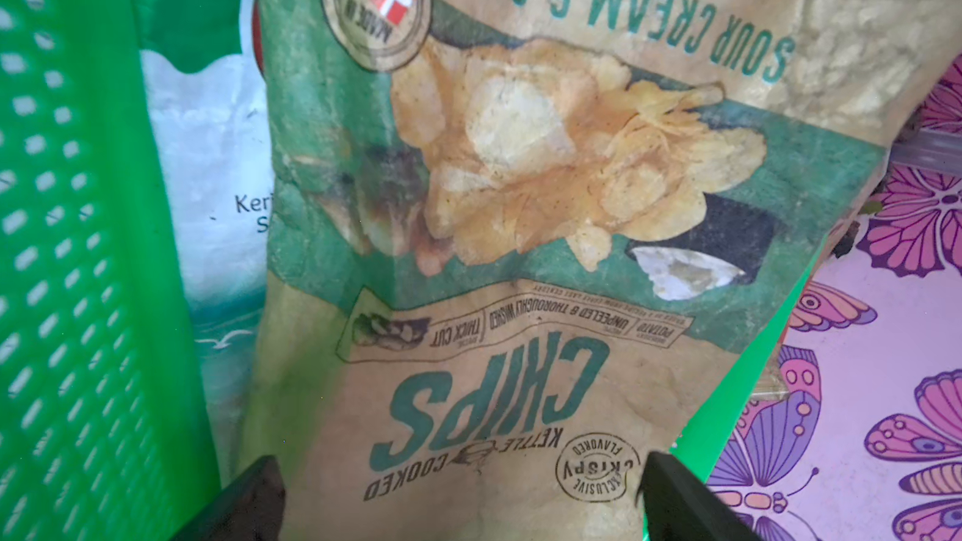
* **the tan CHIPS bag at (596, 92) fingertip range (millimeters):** 98
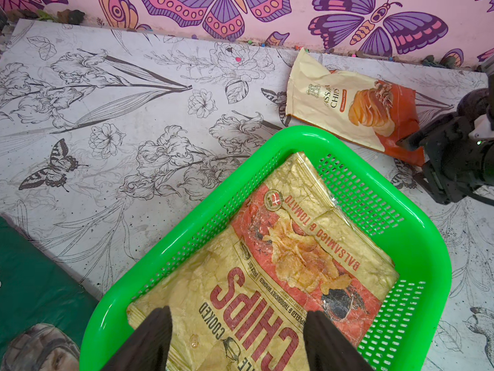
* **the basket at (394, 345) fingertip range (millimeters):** 252
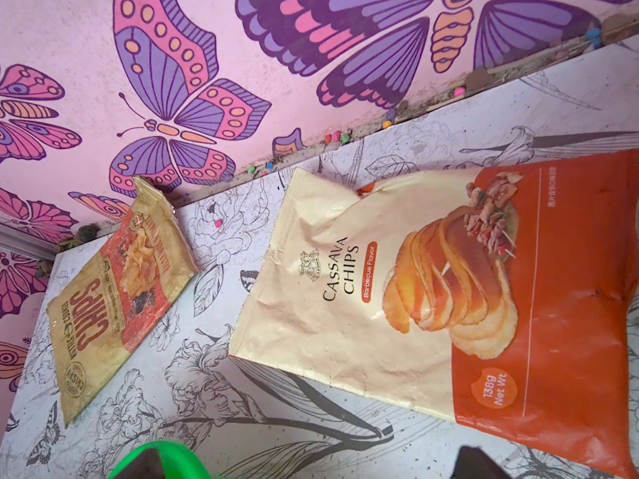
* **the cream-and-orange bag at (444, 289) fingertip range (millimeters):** 195
